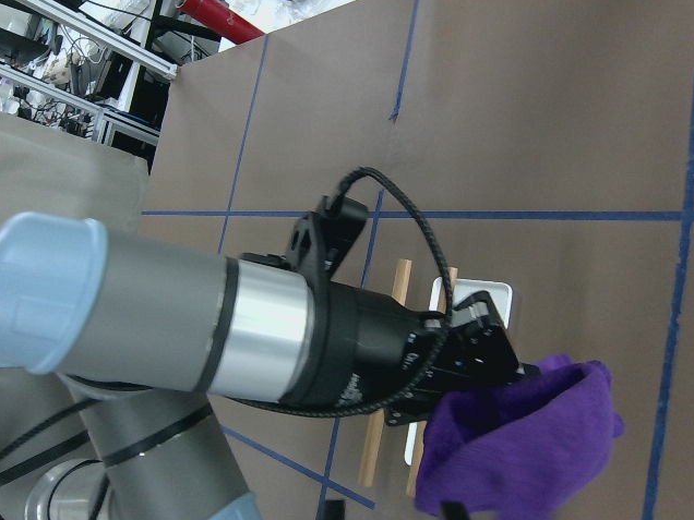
> What's the distance to the towel at pixel (522, 449) from the camera position?
A) 332 mm
B) 498 mm
C) 221 mm
A)
> Report the point-to-point distance between the point at (584, 104) and the towel at pixel (522, 449).
A) 437 mm
B) 709 mm
A)
> By what amount is the point at (363, 36) deeper than the point at (584, 104)?
A) 289 mm
B) 487 mm
C) 821 mm
A)
> Would you say the point at (563, 290) sits under 1400 mm away from the camera?
A) Yes
B) No
A)
> Checking: how far is the point at (45, 287) from my camera right now?
A) 232 mm
B) 141 mm
A)
> What is the depth separation between the point at (25, 499) and the point at (332, 37), the farther of the two?
A) 128 mm
B) 269 mm
C) 567 mm
C)
> Camera distance of the point at (37, 244)?
A) 76 mm
B) 412 mm
C) 133 mm
D) 234 mm
D)
